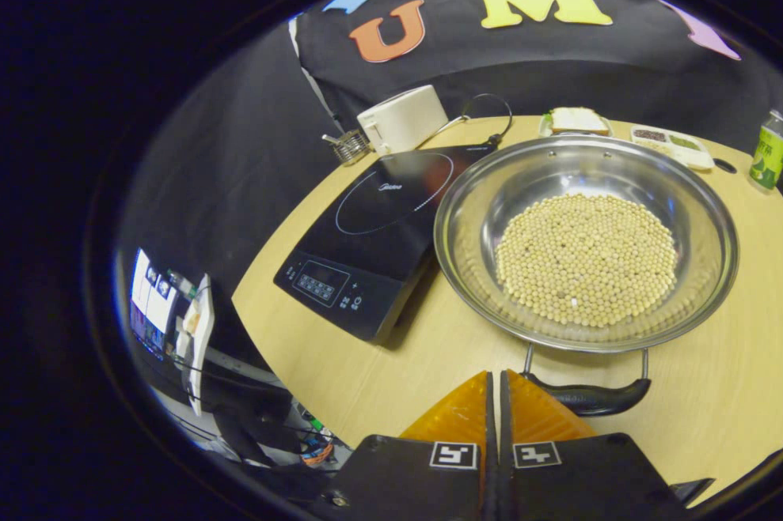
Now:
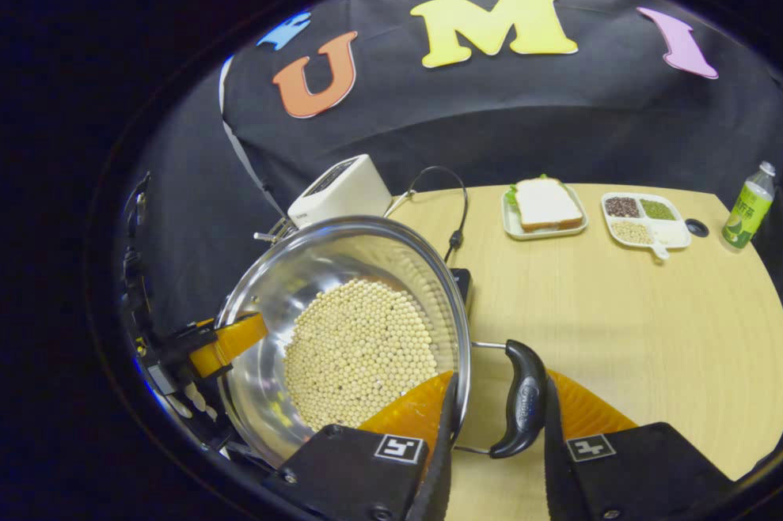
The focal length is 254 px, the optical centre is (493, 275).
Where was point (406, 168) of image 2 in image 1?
[464, 102]
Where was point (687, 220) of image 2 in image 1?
[715, 158]
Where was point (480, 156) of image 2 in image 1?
[530, 96]
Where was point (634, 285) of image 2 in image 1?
hidden
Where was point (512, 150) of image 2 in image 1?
[559, 93]
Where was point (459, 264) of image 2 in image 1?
hidden
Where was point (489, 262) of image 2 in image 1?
hidden
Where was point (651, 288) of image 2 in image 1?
hidden
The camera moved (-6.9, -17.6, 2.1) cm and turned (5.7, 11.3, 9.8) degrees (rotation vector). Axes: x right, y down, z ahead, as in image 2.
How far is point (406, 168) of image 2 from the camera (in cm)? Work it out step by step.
Match in image 1: (464, 102)
Lens distortion: too large to triangulate
Depth by eye ≈ 60.5 cm
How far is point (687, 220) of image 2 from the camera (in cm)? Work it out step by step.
Match in image 1: (715, 158)
Lens distortion: too large to triangulate
Depth by eye ≈ 39.4 cm
